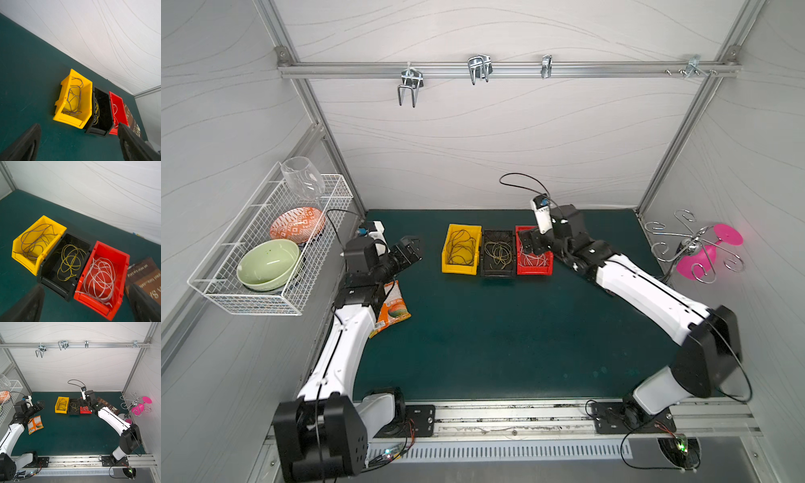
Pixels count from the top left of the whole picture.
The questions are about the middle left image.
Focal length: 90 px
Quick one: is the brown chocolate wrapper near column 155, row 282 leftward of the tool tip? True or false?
false

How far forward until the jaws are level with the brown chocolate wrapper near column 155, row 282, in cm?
16.9

